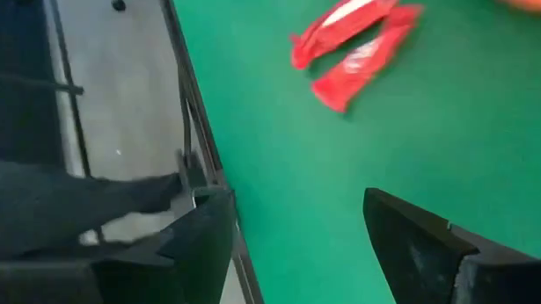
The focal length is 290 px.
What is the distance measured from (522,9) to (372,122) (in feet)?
0.39

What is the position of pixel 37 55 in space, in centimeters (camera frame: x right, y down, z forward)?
(-147.3, -60.9, 182.2)

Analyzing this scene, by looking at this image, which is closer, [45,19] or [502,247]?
[502,247]

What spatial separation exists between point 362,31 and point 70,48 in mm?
2128

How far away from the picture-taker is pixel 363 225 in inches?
8.67

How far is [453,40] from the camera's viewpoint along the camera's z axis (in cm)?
19.9

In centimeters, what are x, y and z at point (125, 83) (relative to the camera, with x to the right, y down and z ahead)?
(-77.9, -37.1, 154.5)

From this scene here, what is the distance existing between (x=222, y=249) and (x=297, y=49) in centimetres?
19.8

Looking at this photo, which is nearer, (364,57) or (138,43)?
(364,57)

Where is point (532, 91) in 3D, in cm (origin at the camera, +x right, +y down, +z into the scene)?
(16.8, -3.9, 17.8)

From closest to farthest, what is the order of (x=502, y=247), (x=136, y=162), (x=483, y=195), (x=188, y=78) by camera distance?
(x=502, y=247)
(x=483, y=195)
(x=188, y=78)
(x=136, y=162)

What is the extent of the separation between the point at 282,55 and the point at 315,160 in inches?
3.94

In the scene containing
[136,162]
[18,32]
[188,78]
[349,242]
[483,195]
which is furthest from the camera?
[18,32]

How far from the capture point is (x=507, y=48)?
0.606 ft

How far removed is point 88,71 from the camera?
1.70 meters

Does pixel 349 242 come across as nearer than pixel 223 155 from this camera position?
Yes

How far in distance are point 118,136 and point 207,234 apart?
167.1cm

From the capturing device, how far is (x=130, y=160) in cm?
148.6

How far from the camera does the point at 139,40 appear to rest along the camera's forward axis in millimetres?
1520

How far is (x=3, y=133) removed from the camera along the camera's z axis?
1.48 meters

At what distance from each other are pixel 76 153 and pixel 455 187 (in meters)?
1.93

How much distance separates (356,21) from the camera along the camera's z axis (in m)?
0.22

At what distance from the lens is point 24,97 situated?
1.63 metres
